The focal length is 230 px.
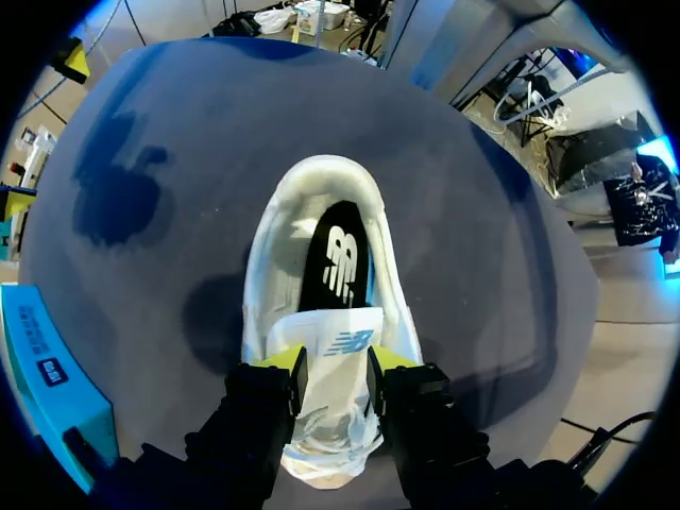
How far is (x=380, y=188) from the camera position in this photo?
227 millimetres

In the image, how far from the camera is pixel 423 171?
0.780 feet

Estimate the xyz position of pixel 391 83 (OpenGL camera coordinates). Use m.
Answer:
(0.079, 0.263, -0.250)

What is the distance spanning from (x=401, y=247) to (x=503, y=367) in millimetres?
241

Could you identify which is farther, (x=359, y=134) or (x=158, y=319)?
(x=359, y=134)

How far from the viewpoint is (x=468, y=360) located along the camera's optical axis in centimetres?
22.3

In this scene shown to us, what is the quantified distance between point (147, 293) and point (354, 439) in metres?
0.243

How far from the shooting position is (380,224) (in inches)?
4.75

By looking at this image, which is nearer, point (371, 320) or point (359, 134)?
point (371, 320)

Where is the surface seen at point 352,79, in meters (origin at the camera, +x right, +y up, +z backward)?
(0.020, 0.256, -0.241)

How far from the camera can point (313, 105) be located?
0.747 ft

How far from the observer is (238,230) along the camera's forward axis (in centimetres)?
20.1

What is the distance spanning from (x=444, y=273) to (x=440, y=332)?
65 mm

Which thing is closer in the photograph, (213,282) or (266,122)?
(213,282)

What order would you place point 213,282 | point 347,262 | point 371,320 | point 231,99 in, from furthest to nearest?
1. point 231,99
2. point 213,282
3. point 347,262
4. point 371,320

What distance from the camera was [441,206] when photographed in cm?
23.6

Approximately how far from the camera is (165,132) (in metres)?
0.197

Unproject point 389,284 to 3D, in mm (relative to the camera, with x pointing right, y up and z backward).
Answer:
(29, -14, -125)

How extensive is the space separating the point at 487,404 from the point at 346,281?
0.965 ft

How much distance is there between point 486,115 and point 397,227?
1998 millimetres

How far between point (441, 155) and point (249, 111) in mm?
249

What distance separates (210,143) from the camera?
0.673 ft

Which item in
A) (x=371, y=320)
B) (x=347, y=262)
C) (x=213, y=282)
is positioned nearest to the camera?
(x=371, y=320)
